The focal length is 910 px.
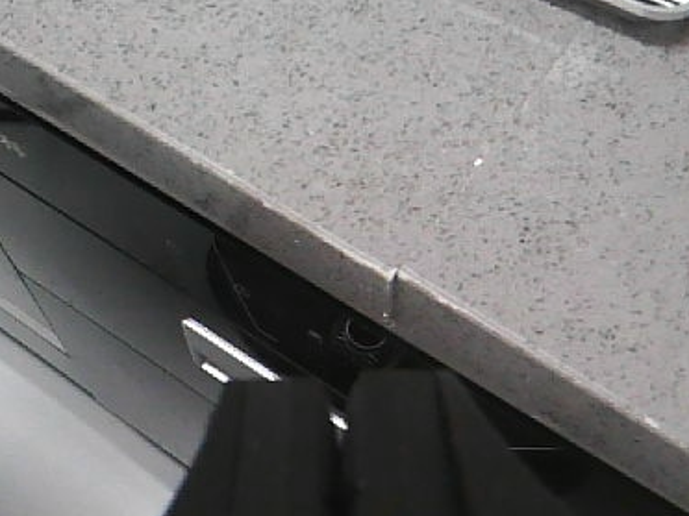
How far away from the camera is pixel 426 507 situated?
89 millimetres

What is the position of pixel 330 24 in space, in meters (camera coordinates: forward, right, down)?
(0.385, -0.006, -0.100)

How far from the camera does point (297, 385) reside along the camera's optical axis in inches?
4.17

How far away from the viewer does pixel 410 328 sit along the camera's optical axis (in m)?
0.350

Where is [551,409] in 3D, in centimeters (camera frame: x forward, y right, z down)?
(33.4, 7.4, 5.4)

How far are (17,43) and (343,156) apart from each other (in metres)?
0.150

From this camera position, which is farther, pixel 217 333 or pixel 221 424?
pixel 217 333

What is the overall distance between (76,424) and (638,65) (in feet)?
3.577

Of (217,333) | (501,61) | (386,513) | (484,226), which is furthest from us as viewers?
(217,333)

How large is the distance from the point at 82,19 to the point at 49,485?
3.295 feet

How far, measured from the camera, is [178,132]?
0.358 metres

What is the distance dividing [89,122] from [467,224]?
0.551ft

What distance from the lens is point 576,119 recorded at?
0.362 meters

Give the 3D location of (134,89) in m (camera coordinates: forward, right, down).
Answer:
(0.368, -0.086, -0.069)

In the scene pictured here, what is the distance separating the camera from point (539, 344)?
0.316 metres

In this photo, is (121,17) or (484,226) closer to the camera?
(484,226)

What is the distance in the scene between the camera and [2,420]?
4.262 ft

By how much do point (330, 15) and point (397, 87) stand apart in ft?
0.159

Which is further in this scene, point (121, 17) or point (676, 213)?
point (121, 17)

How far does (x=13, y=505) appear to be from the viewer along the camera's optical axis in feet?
4.081

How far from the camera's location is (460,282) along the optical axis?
327 mm

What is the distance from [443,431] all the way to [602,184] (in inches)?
10.48

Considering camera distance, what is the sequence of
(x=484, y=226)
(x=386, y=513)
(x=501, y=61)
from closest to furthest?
(x=386, y=513) < (x=484, y=226) < (x=501, y=61)
